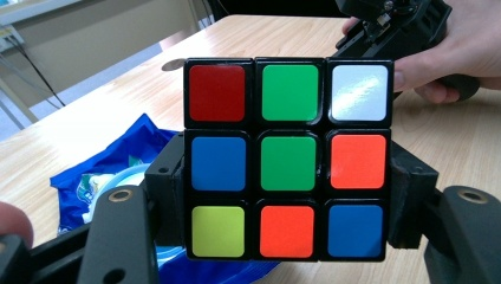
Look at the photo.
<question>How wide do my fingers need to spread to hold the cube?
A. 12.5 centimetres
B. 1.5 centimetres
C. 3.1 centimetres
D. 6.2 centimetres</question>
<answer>D</answer>
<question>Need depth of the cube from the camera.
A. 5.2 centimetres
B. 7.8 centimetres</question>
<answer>B</answer>
